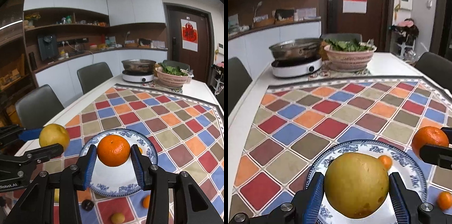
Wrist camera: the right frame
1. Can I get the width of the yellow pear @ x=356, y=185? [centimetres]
~4.4 centimetres
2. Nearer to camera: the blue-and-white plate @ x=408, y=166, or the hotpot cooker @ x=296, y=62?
the blue-and-white plate
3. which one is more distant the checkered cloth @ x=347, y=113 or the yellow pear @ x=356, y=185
the checkered cloth
